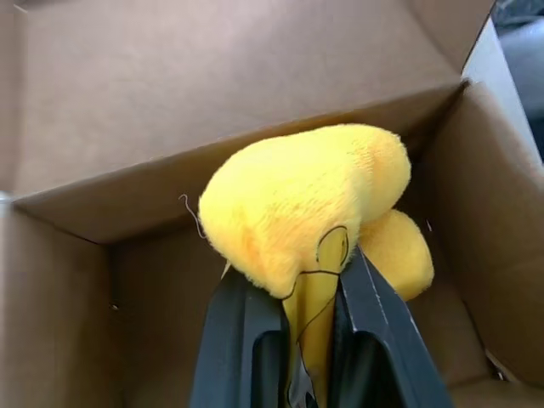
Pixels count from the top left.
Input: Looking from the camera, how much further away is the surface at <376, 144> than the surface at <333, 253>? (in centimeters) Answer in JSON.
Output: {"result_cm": 2.2}
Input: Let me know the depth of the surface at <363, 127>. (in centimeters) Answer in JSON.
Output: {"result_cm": 9.3}
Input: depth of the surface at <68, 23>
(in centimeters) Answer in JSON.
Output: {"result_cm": 16.5}
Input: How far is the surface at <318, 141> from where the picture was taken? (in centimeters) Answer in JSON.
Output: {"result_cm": 8.0}
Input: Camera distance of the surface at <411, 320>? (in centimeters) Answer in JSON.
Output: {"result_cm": 6.2}
